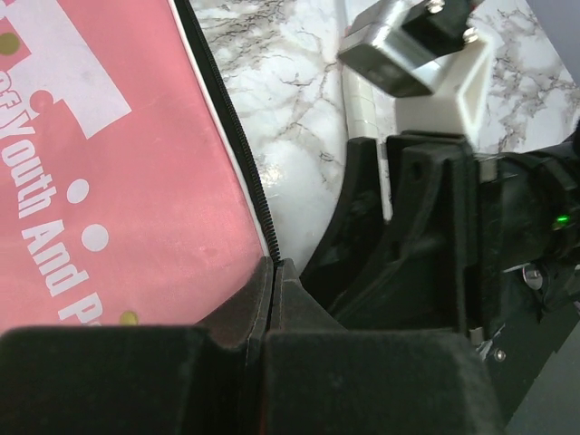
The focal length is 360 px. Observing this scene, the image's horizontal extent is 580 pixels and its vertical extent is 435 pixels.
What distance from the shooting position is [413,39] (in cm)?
13.7

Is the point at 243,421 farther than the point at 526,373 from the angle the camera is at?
No

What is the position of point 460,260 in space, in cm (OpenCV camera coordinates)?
(6.6, 1.5, 13.9)

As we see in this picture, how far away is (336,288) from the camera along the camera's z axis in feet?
0.648

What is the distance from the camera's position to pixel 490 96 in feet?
1.400

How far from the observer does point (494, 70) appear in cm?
44.6

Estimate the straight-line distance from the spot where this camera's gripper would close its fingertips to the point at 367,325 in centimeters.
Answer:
4.7

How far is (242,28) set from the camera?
298mm

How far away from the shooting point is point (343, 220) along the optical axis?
0.621ft

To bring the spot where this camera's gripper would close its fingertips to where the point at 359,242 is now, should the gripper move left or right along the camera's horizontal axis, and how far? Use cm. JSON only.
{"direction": "right", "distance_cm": 4.3}

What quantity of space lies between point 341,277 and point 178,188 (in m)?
0.098

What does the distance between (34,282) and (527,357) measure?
0.401m

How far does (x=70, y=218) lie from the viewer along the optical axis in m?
0.162

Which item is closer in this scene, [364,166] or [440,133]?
[440,133]

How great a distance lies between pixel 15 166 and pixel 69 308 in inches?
2.89

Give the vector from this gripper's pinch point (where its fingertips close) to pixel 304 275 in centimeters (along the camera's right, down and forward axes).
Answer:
(1.3, 1.1, 4.8)

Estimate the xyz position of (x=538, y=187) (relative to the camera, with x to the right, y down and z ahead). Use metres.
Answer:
(0.113, -0.016, 0.162)

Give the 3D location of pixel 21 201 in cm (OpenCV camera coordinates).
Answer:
(-12.7, -1.0, 16.5)

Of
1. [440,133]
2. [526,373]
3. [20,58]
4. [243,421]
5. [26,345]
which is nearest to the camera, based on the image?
[26,345]

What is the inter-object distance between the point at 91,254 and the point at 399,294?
5.41 inches

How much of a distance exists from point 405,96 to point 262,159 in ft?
0.462

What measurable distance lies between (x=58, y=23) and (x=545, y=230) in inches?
10.04

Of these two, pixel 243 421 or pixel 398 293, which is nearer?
pixel 243 421

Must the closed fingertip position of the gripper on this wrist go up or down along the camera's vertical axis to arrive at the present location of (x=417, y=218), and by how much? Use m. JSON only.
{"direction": "up", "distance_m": 0.020}

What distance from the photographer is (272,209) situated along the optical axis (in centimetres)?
26.8

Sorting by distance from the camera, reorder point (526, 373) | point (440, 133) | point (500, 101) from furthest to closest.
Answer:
point (500, 101) > point (526, 373) > point (440, 133)

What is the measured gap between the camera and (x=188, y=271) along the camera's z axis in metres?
0.155
